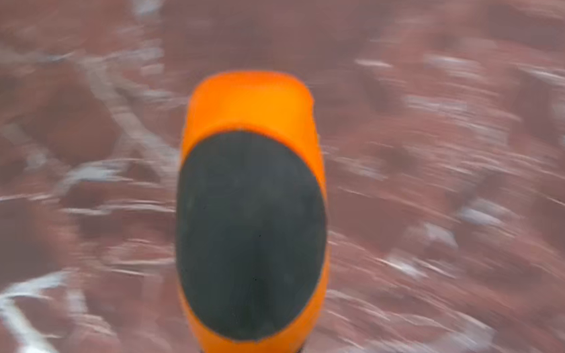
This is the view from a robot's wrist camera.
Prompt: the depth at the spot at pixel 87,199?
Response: around 7.5 inches

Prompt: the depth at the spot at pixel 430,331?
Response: around 8.4 inches

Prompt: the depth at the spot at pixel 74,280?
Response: around 7.4 inches

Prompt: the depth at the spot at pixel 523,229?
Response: around 8.7 inches

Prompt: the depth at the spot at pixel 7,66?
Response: around 7.4 inches

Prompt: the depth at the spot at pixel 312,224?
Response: around 2.6 inches

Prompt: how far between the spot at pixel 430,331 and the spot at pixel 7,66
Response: around 8.6 inches

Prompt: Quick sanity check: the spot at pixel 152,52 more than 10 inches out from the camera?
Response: no

